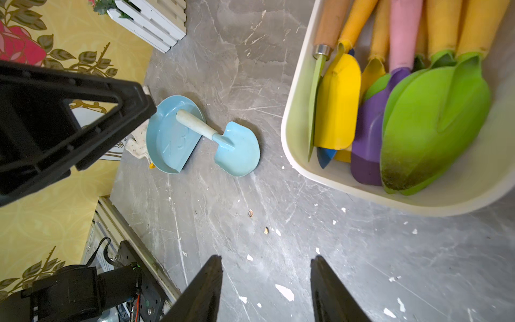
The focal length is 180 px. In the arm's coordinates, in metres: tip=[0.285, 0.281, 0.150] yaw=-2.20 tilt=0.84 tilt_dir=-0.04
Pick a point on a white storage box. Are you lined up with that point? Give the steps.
White storage box: at (464, 199)
Going straight down, the gripper lands at: (327, 230)
Error right in the image ≈ 0.102 m
Error up in the image ≈ 0.033 m
Image right, in the arm's axes = (cos(yaw), sin(yaw)) = (cos(-2.20), sin(-2.20)) = (-0.589, -0.808)
Image up, in the arm's axes = (-sin(yaw), cos(yaw)) = (0.808, -0.589)
Move = error right × image right + error up × image up = 0.102 × (-0.589, -0.808) + 0.033 × (0.808, -0.589) = (-0.033, -0.102) m
Goal = tip + move = (0.285, 0.281) + (-0.033, -0.102) = (0.252, 0.179) m
Distance to move = √((-0.033)² + (-0.102)²) = 0.107 m
Lined up (within 0.02 m)? 0.107 ≥ 0.02, so no
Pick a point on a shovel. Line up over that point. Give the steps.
Shovel: at (440, 115)
Going straight down, the gripper lands at: (327, 230)
Error right in the image ≈ 0.102 m
Error up in the image ≈ 0.091 m
Image right, in the arm's axes = (cos(yaw), sin(yaw)) = (cos(-2.20), sin(-2.20)) = (-0.589, -0.808)
Image up, in the arm's axes = (-sin(yaw), cos(yaw)) = (0.808, -0.589)
Move = error right × image right + error up × image up = 0.102 × (-0.589, -0.808) + 0.091 × (0.808, -0.589) = (0.013, -0.136) m
Goal = tip + move = (0.285, 0.281) + (0.013, -0.136) = (0.298, 0.145) m
Distance to move = √(0.013² + (-0.136)²) = 0.137 m
Already lined up (within 0.02 m)? 0.137 ≥ 0.02, so no
